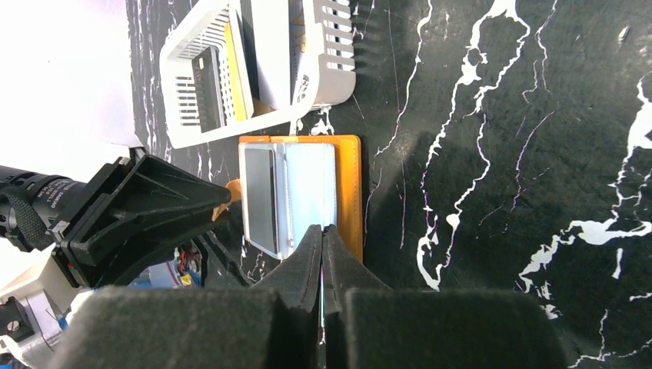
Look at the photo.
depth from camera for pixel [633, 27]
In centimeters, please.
About 10.7 cm.
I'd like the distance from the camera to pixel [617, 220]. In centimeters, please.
About 11.7 cm.
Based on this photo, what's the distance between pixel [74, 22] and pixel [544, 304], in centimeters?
About 78.3 cm.
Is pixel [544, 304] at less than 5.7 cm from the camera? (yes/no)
No.
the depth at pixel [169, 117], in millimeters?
About 371 mm.
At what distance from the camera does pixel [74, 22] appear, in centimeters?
About 58.8 cm.
